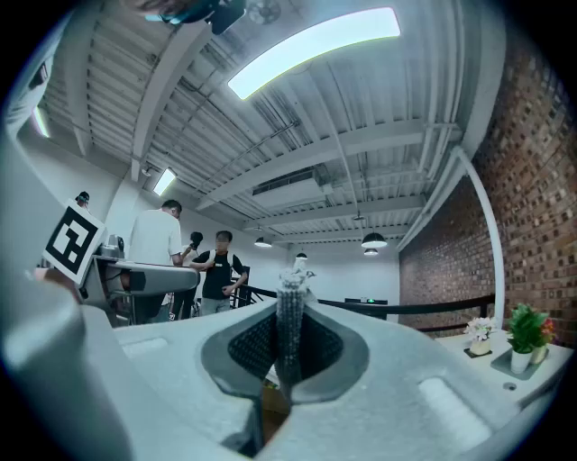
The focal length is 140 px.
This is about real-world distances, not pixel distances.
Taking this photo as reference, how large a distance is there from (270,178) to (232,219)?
3.10 meters

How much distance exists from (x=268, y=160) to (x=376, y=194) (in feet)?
7.97

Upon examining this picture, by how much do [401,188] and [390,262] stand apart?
4200mm

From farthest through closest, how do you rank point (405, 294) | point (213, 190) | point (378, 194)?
point (405, 294) → point (213, 190) → point (378, 194)

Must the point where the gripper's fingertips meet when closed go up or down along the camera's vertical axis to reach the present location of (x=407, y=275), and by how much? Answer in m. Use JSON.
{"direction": "down", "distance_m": 1.490}

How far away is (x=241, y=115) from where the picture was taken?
4.616 feet

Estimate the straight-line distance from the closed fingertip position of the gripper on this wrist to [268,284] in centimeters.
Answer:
648.8

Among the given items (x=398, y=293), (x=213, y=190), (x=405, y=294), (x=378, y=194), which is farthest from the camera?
(x=398, y=293)

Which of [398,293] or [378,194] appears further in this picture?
[398,293]

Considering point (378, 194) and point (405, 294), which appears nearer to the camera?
point (378, 194)

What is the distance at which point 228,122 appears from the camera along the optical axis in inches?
59.04

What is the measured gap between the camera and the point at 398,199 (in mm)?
2612

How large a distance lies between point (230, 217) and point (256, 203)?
1.54m

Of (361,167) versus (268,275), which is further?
(268,275)

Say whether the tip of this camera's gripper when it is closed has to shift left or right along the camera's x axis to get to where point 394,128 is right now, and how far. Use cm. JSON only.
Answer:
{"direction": "right", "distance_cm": 124.4}

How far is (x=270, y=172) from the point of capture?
2.06 m

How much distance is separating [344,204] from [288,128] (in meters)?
2.34

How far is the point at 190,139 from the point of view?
170.7 centimetres

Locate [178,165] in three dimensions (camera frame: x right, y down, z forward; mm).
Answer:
(-2408, -1446, 2275)

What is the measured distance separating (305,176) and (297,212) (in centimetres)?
183.2

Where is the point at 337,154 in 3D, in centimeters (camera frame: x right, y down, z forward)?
(61.4, -100.0, 155.9)

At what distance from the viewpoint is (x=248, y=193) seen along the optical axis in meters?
3.27

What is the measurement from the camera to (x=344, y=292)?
5828 millimetres

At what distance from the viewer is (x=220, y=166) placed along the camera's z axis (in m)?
2.37

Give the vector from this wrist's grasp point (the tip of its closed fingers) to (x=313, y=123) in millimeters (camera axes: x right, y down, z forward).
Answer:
(311, -1458, 1371)

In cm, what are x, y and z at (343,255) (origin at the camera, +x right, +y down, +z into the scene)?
(261.7, 114.2, 639.3)

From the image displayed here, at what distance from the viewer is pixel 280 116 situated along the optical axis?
1.42 metres
